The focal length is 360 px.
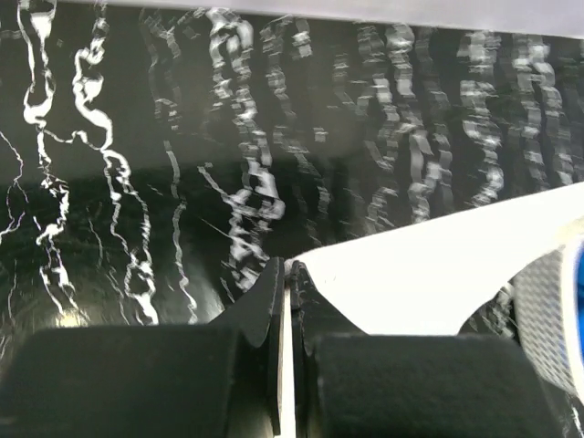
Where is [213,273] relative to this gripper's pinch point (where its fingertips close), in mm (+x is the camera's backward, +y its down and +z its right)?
(-193, 30, -75)

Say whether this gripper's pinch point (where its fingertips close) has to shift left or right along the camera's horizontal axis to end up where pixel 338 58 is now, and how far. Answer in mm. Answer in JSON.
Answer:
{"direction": "right", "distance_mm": 54}

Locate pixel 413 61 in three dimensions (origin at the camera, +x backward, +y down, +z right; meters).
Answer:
(-0.440, -0.201, 0.150)

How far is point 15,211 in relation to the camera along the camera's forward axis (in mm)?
287

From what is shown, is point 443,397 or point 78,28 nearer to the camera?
point 443,397

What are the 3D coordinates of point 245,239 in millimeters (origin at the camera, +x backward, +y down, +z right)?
(-355, 17, -47)

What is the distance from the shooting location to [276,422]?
0.265 feet

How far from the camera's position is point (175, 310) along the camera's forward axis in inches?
12.94

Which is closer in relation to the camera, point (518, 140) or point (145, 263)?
point (145, 263)

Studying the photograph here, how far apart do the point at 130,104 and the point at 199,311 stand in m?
0.202

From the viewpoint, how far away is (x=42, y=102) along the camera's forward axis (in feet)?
0.974

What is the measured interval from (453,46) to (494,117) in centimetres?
11.2

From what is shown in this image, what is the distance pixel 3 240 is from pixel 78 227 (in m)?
0.054

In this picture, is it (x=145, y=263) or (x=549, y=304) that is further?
(x=549, y=304)

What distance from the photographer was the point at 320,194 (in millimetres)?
386

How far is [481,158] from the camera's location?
47.4cm

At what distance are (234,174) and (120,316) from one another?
16.6 centimetres

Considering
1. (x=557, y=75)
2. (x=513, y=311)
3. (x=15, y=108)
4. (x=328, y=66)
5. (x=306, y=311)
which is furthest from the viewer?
(x=557, y=75)

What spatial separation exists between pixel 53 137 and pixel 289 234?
0.753 ft

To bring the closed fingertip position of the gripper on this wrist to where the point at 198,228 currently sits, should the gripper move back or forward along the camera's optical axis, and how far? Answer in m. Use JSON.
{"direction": "forward", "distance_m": 0.190}

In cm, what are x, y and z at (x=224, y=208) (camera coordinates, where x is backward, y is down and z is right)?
(-34.9, -1.4, -6.8)

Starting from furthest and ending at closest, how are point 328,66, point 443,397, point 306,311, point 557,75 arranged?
point 557,75, point 328,66, point 306,311, point 443,397

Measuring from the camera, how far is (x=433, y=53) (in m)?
0.453

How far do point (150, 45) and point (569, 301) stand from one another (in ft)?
1.682

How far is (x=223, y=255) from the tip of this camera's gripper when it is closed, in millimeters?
208

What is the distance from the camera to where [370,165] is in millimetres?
411

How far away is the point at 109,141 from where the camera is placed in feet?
1.031
